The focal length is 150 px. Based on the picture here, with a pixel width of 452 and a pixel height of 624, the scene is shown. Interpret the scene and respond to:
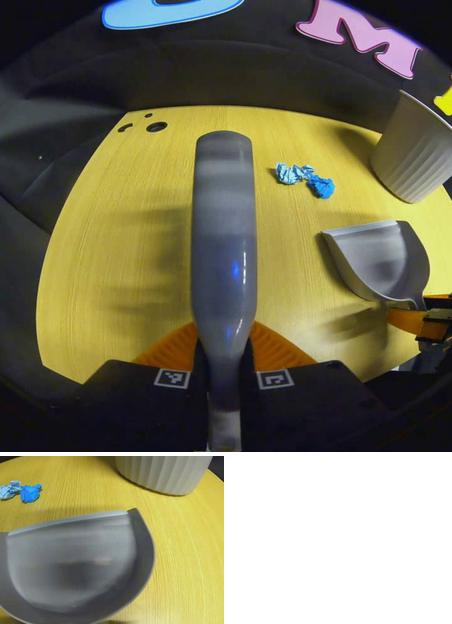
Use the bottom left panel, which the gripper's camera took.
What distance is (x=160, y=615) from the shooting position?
144 mm

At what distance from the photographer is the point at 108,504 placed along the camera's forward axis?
0.757ft

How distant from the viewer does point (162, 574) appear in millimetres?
172

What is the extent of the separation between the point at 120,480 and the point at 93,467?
82 millimetres

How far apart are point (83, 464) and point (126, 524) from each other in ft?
0.750

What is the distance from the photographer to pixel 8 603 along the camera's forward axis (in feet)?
0.343

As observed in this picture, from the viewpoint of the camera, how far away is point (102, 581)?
0.156 m

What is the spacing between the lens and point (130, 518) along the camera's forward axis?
7.85 inches

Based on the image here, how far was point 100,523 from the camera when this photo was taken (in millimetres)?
193

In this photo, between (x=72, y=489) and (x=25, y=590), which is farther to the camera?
(x=72, y=489)

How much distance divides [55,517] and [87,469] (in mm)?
171

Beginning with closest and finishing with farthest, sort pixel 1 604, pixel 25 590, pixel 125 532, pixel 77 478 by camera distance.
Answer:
pixel 1 604
pixel 25 590
pixel 125 532
pixel 77 478

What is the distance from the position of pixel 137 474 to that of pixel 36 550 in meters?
0.223

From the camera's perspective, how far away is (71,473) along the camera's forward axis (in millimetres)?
283

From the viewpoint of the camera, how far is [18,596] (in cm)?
12.9

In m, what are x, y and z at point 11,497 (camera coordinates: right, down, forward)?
(-0.195, -0.113, 0.238)

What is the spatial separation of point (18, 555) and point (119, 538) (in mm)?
137

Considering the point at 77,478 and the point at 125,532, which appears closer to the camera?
the point at 125,532

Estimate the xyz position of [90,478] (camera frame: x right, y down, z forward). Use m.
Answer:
(-0.034, -0.145, 0.273)

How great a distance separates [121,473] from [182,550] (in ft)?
0.656

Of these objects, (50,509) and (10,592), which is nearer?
(10,592)

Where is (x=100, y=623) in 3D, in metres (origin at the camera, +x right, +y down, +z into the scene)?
(-0.008, 0.101, 0.134)

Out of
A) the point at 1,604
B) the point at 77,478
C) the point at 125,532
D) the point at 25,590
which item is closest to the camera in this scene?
the point at 1,604
